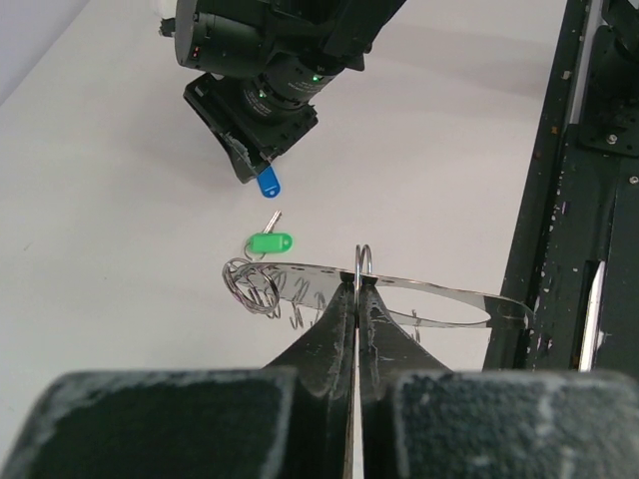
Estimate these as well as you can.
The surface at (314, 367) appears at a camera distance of 8.0 centimetres.
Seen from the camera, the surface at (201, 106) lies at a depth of 40.1 centimetres.
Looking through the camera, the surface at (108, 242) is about 51.8 centimetres away.
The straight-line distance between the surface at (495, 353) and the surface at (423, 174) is 21.3 centimetres.
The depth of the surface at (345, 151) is 51.8 centimetres.
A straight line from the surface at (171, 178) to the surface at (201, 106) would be 16.6 centimetres long.
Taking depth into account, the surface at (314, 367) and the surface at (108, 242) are 50.0 centimetres apart.
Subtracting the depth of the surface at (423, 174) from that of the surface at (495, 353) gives -9.2 centimetres.
